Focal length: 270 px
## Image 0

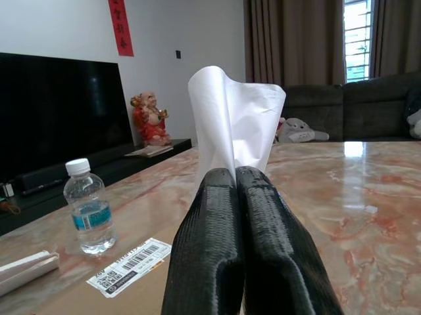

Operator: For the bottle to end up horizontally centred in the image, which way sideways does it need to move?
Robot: right
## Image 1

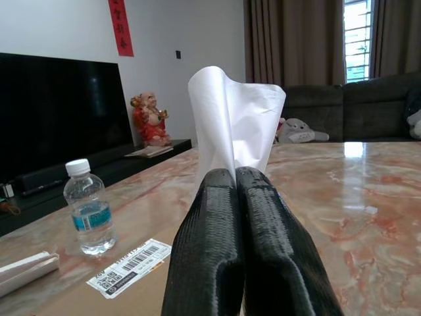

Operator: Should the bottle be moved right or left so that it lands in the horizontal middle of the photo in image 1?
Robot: right
